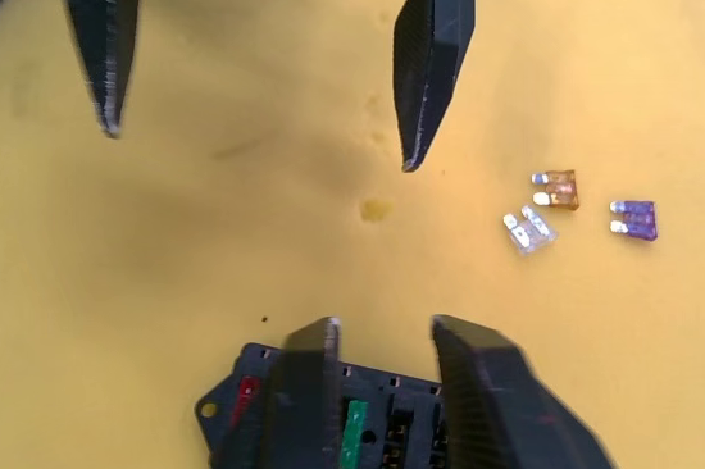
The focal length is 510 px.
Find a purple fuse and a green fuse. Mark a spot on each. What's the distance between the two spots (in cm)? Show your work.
Purple fuse: at (637, 222), depth ≈ 22.1 cm
Green fuse: at (358, 408), depth ≈ 15.1 cm
Offset across the image ≈ 14.2 cm
Depth offset = 22.1 - 15.1 = 7.0 cm
Total distance = √(offset across the image² + depth offset²) = √(14.2² + 7.0²) = 15.8 cm
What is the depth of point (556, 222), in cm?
21.7
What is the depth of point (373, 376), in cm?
16.8
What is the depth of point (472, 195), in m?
0.22
